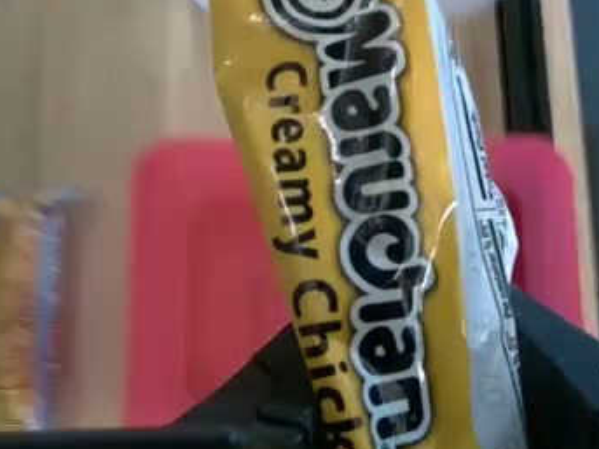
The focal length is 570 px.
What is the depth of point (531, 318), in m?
0.087
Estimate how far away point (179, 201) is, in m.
0.263
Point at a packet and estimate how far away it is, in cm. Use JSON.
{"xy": [344, 91], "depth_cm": 6.8}
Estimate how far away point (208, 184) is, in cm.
27.0
